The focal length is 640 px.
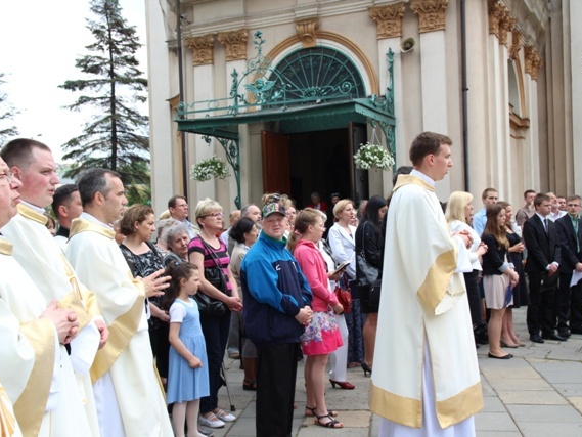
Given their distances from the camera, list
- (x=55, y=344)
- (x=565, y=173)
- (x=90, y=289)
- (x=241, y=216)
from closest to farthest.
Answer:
(x=55, y=344)
(x=90, y=289)
(x=241, y=216)
(x=565, y=173)

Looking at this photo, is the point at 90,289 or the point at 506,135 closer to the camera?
the point at 90,289

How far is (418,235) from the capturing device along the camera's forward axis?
4185mm

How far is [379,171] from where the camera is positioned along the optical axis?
13548 millimetres

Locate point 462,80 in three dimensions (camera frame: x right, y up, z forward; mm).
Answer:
(3470, 2790, 13056)

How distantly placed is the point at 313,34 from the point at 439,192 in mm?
4522

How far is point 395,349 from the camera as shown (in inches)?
164

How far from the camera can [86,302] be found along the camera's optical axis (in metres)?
3.21

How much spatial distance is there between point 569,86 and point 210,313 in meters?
15.6

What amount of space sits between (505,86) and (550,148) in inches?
229

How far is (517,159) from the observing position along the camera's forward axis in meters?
17.9

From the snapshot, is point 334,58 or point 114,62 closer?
point 334,58

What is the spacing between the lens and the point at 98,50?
3174cm

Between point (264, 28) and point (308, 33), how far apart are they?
3.85 ft

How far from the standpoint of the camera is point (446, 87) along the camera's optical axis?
1314 cm

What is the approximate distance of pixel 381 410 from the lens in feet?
13.8

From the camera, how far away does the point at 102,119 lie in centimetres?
3137

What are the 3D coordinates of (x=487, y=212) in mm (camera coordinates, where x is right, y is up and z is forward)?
(2551, 80, 8404)

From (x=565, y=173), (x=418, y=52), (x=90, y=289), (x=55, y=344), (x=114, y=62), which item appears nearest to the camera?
(x=55, y=344)

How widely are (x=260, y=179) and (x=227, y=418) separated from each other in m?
9.61

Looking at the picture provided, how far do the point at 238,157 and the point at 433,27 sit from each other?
16.7 feet

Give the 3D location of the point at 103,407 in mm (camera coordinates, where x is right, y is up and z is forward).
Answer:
(-1057, -1068, 3609)

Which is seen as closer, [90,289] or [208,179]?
[90,289]
